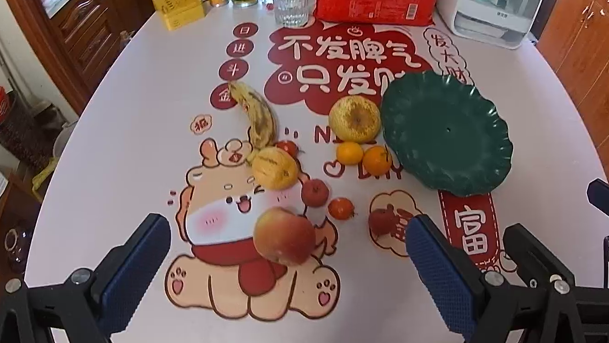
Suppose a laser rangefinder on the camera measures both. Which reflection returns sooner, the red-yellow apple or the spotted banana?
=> The red-yellow apple.
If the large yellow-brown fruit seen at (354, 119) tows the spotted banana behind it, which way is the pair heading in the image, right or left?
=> Right.
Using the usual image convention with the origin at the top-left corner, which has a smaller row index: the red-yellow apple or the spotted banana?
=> The spotted banana.
